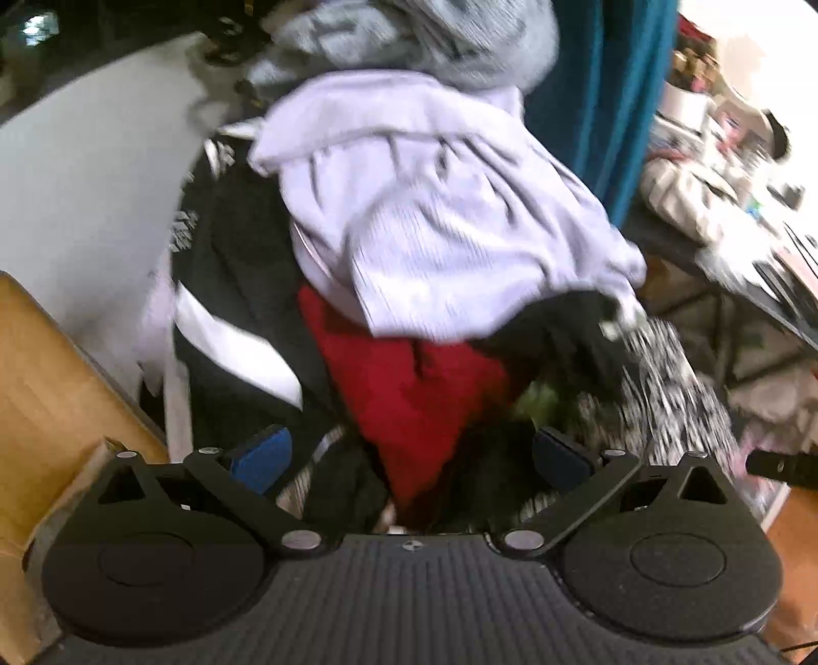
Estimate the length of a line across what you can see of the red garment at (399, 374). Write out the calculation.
Physical size ≈ 12.5 cm
Edges: (345, 402), (464, 342)
Apparent size = √((464 − 345)² + (402 − 342)²) = 133 px
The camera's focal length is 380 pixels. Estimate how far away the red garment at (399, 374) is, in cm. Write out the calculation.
Depth = focal length × physical size / apparent size = 380 × 12.5 / 133 = 35.7 cm
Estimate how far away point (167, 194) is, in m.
1.266
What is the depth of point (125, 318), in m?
1.336
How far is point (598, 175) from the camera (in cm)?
46.0
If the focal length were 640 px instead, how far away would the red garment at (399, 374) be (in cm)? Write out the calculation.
Depth = focal length × physical size / apparent size = 640 × 12.5 / 133 = 60.2 cm
